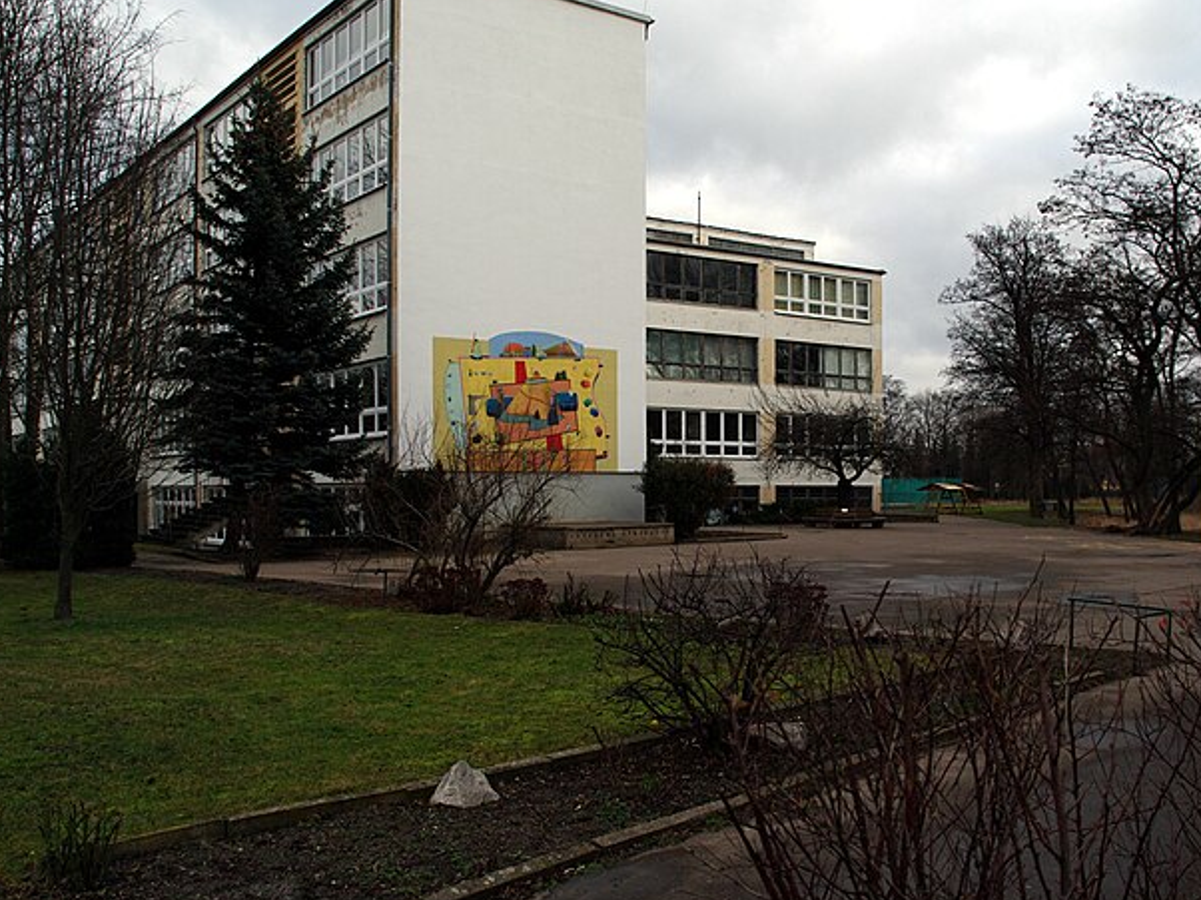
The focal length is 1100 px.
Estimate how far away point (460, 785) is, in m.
6.047
